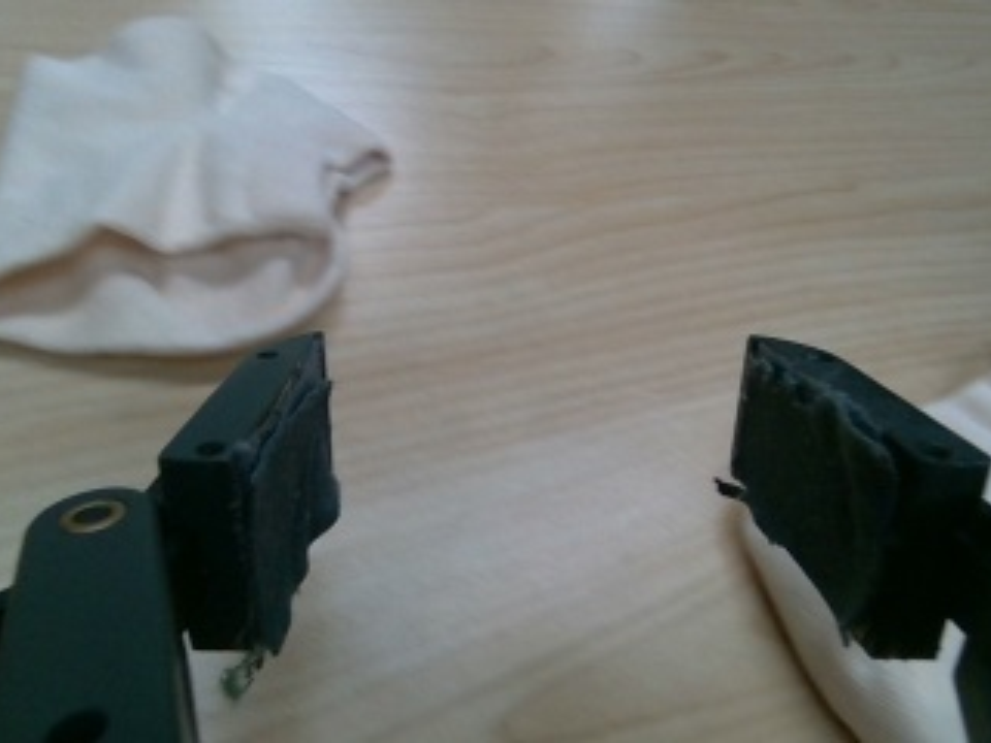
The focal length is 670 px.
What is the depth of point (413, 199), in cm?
19.7
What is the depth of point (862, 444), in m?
0.074
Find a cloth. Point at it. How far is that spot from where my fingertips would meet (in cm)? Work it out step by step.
Where the fingertips would meet: at (527, 383), depth ~ 11.2 cm
Cloth: at (156, 249), depth ~ 14.7 cm
Ahead = object depth - fingertip depth = 14.7 - 11.2 = 3.5 cm
Right of the fingertips ~ -7.8 cm
Down from the fingertips ~ -2.9 cm
Distance = sqrt(ahead**2 + right**2 + down**2) = sqrt(3.5**2 + (-7.8)**2 + (-2.9)**2) = 9.0 cm
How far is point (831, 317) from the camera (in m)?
0.205
